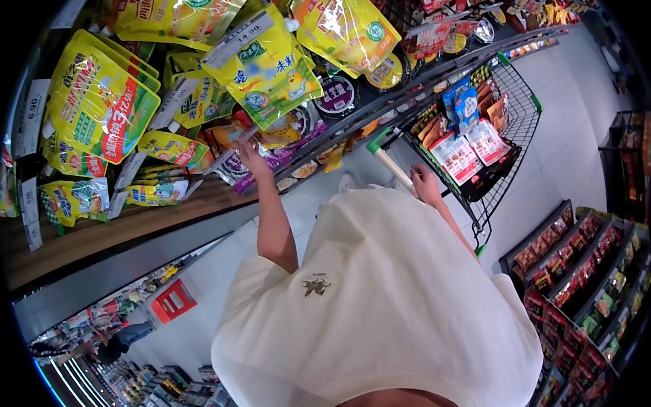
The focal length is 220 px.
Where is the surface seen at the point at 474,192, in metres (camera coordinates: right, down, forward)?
(0.635, -0.049, 0.775)

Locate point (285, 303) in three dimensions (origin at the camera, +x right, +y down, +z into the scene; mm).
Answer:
(-44, 108, 218)

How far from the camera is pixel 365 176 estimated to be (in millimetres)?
1653

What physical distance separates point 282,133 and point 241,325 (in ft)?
1.789

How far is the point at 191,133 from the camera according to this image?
43.4 centimetres

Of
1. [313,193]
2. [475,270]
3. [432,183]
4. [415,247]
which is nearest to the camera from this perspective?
[475,270]

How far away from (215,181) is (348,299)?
0.944 m

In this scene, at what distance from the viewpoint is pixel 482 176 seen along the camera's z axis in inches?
30.58

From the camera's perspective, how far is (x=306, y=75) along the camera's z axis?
1.112 feet

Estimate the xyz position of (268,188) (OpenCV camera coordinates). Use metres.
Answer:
(-0.153, -0.041, 0.569)

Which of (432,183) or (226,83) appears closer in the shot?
(226,83)

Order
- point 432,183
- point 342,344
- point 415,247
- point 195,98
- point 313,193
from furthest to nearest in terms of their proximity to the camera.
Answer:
1. point 313,193
2. point 432,183
3. point 195,98
4. point 415,247
5. point 342,344

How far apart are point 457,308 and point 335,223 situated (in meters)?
0.258

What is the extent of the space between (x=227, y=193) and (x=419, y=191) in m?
0.840

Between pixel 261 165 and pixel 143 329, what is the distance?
23.765 feet

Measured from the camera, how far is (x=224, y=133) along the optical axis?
632 millimetres

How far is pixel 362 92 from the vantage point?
863 millimetres

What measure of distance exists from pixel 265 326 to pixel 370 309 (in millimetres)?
111

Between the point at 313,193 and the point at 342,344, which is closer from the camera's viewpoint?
the point at 342,344

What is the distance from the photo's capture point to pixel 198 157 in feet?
1.452

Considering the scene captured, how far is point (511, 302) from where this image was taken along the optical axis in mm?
204

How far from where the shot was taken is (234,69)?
27.6cm

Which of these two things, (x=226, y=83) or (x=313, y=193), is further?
(x=313, y=193)
